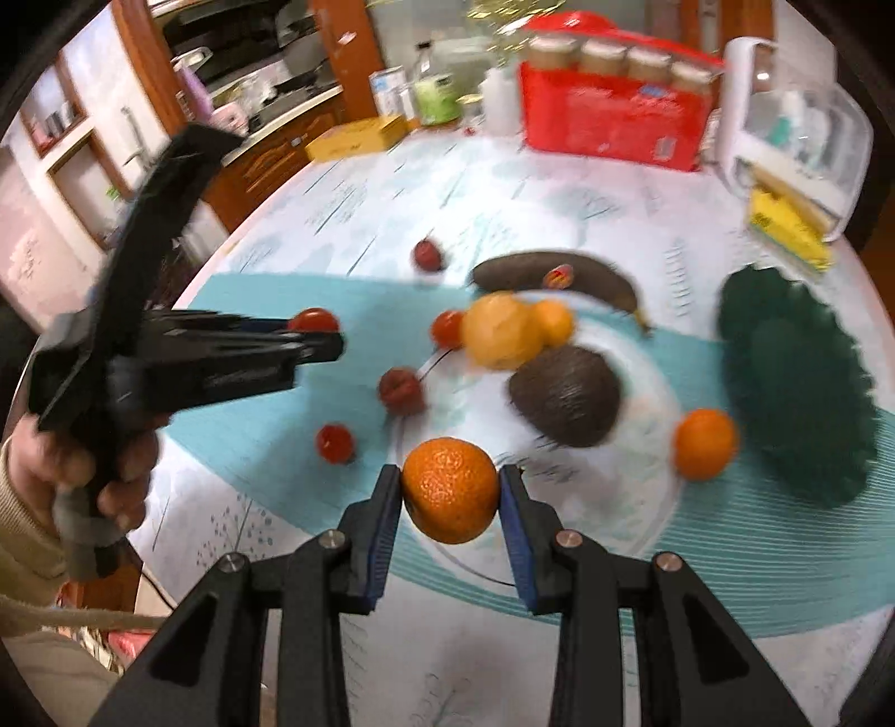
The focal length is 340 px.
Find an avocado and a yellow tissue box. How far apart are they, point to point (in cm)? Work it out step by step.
Avocado: at (566, 392), depth ≈ 17.9 cm
Yellow tissue box: at (368, 135), depth ≈ 48.4 cm
Offset across the image ≈ 50.1 cm
Depth offset = 48.4 − 17.9 = 30.5 cm
Straight-line distance = √(offset across the image² + depth offset²) = √(50.1² + 30.5²) = 58.7 cm
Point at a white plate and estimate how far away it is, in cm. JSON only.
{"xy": [616, 490], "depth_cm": 19.0}
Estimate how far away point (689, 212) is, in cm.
30.9
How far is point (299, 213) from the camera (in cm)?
43.9
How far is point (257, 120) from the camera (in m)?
0.97
